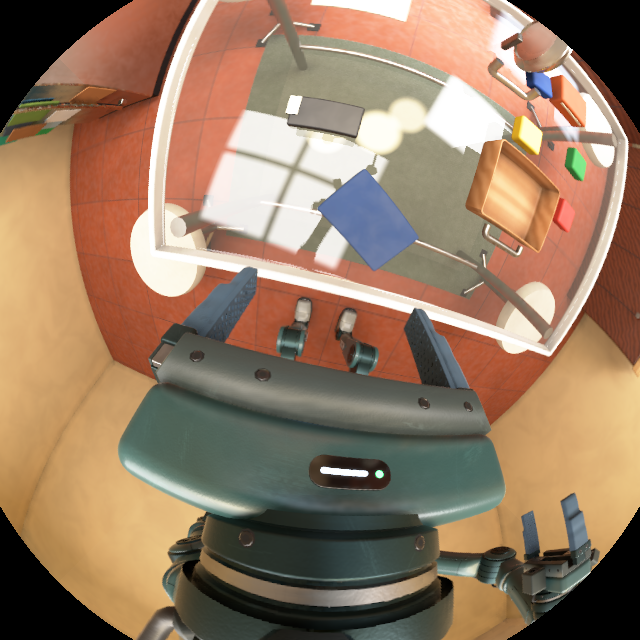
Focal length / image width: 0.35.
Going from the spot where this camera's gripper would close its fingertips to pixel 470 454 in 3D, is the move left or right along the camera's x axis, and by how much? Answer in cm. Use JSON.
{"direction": "right", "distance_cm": 3.4}

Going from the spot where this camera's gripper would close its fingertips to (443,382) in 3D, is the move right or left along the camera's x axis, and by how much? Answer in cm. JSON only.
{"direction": "right", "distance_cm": 5.0}

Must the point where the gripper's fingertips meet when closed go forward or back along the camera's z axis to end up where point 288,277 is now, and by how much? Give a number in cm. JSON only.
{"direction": "forward", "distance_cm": 22.3}

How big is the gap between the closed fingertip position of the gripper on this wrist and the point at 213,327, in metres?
0.086

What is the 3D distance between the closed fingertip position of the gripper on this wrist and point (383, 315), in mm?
1171

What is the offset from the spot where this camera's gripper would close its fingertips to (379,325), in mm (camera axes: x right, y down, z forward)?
(346, 47, 1157)

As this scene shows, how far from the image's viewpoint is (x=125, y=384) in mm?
1728

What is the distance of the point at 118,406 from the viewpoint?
4.939 ft

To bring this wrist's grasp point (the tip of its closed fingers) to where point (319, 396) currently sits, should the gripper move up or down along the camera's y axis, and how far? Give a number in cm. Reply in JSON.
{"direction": "down", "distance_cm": 3.5}

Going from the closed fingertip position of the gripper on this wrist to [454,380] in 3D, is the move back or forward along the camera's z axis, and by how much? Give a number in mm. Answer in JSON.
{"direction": "back", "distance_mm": 59}

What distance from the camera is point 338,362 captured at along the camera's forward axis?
150.6cm

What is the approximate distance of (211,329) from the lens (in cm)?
8.8

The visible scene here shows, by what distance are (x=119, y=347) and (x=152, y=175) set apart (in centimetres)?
242.9

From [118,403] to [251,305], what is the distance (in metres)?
1.949

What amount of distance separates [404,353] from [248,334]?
1.052 m

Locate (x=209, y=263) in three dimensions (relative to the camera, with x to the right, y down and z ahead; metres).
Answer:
(-0.202, -0.103, 0.365)

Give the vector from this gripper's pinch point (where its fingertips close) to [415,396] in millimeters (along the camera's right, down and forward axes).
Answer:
(20, 39, -87)

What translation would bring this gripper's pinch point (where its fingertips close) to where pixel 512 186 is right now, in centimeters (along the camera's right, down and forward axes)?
(31.5, -21.2, 7.6)

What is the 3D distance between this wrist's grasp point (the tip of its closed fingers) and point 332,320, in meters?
1.163

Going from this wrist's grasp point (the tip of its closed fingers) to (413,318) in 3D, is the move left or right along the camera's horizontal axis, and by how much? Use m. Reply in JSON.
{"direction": "right", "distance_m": 0.055}
